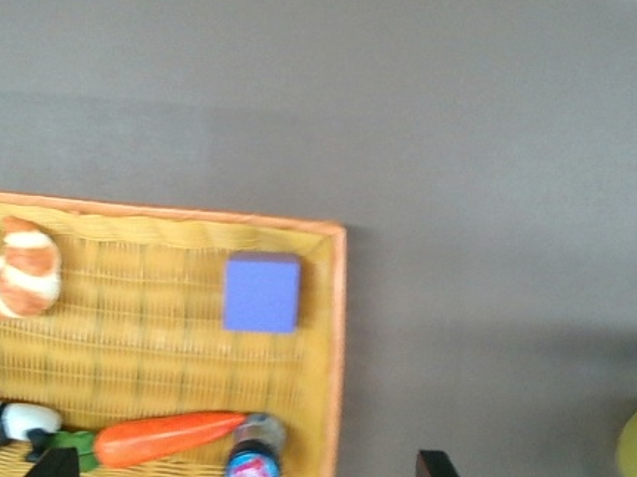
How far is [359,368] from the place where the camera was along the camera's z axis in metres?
0.548

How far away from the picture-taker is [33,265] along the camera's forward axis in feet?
1.594

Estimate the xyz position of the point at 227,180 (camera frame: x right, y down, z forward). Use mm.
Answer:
(-85, -54, 533)

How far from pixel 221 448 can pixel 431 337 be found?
8.99 inches

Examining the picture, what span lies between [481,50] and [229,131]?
23.9 cm

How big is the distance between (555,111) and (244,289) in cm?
32.5

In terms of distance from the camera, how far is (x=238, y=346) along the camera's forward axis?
1.766 ft

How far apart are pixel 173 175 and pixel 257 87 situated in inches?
4.43

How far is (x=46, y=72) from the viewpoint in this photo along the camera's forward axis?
20.54 inches

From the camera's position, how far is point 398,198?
1.766ft

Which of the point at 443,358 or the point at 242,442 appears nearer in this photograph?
the point at 242,442

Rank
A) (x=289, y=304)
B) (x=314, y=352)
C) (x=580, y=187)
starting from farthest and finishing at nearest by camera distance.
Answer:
(x=580, y=187), (x=314, y=352), (x=289, y=304)

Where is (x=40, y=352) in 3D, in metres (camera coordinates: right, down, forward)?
(-0.272, 0.112, 0.536)

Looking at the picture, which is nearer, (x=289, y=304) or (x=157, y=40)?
(x=289, y=304)

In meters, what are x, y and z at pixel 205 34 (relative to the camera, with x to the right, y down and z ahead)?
(-0.103, -0.185, 0.523)

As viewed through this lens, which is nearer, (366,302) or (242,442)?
(242,442)

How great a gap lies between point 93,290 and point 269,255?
0.179 m

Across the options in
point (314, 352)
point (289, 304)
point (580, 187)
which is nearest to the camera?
point (289, 304)

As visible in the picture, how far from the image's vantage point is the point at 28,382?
53.8cm

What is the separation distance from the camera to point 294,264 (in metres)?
0.474

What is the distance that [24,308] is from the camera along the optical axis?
19.19 inches

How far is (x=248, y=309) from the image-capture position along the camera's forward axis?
1.551 ft

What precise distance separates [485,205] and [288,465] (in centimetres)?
30.8
